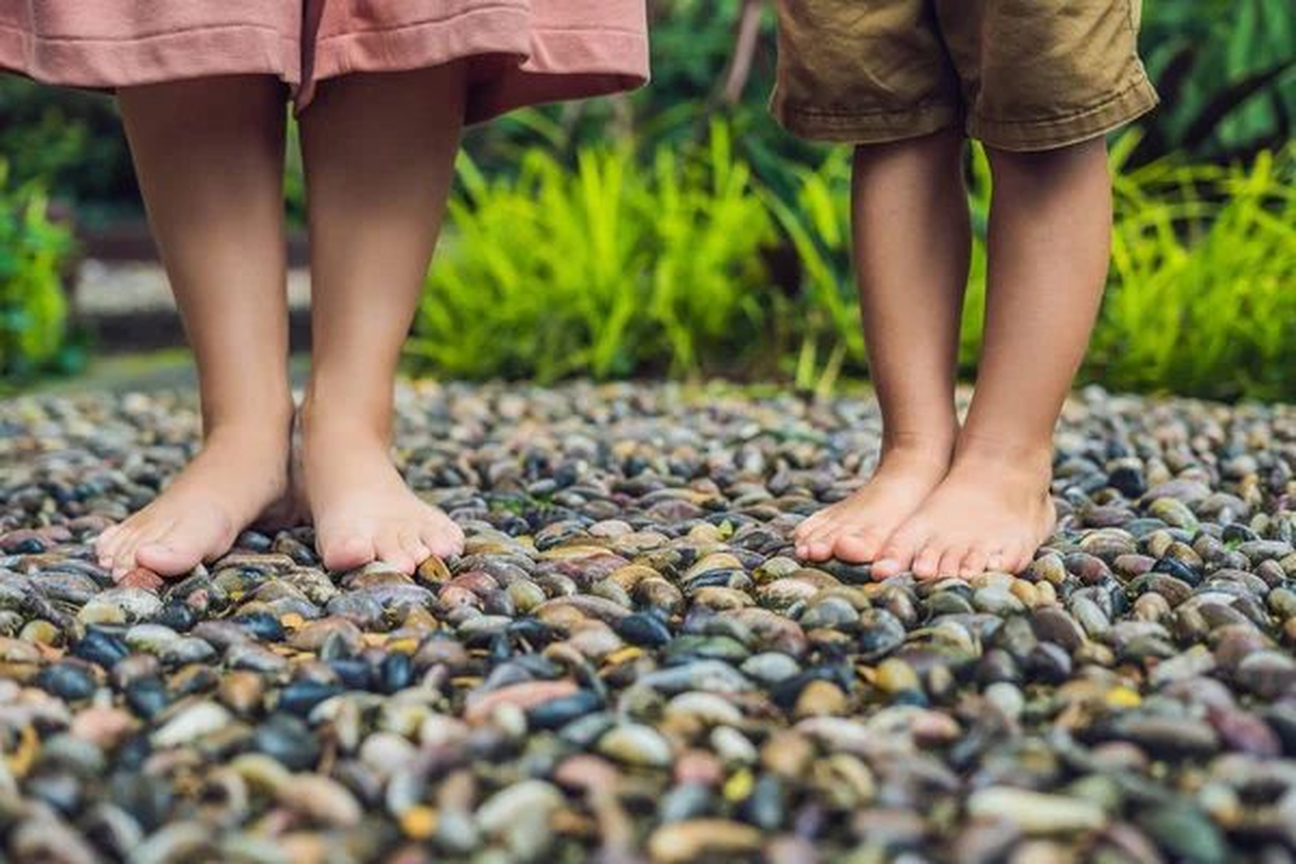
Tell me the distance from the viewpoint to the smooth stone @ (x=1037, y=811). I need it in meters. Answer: 1.023 meters
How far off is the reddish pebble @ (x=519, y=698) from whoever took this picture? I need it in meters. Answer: 1.143 meters
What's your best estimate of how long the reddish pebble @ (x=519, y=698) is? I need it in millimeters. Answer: 62 millimeters
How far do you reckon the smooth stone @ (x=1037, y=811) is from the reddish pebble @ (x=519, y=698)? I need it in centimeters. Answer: 28.9 centimeters
